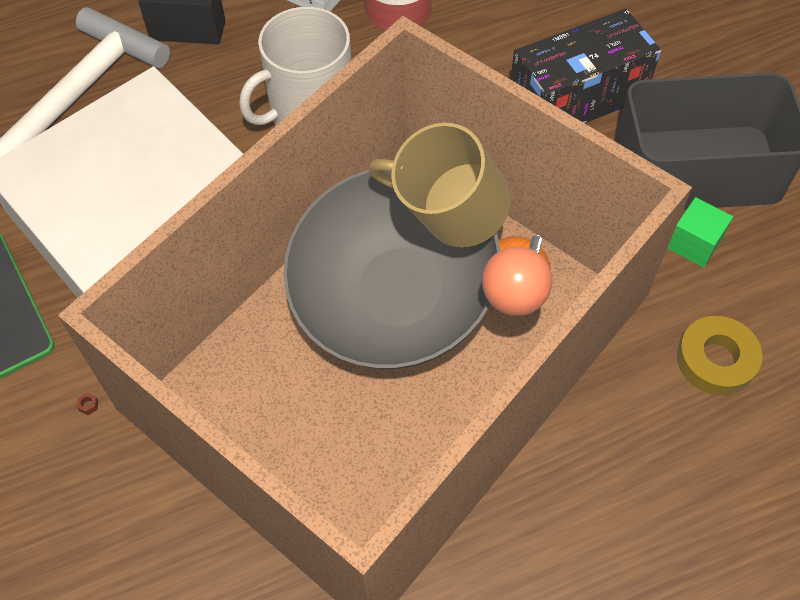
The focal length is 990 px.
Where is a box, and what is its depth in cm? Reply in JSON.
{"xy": [111, 176], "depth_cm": 92.3}
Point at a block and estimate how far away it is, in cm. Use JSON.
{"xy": [699, 232], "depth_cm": 92.2}
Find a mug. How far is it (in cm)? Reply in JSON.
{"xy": [445, 180], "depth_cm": 88.0}
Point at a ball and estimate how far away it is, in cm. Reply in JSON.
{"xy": [517, 281], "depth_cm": 77.8}
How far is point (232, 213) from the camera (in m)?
0.824
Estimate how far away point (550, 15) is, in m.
1.121
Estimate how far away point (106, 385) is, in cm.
81.6
